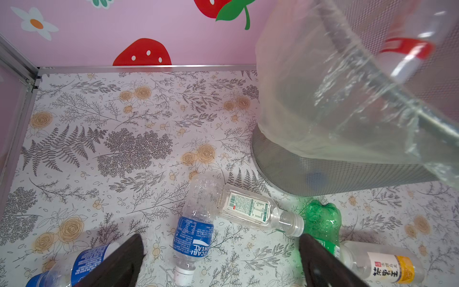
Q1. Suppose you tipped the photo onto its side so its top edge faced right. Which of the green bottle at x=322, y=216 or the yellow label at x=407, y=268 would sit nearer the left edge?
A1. The yellow label

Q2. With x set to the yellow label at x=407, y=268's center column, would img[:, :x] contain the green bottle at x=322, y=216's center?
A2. Yes

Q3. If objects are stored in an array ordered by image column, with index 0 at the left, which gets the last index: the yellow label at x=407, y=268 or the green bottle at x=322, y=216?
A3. The yellow label

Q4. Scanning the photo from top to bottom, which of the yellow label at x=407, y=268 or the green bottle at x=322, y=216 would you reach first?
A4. The green bottle

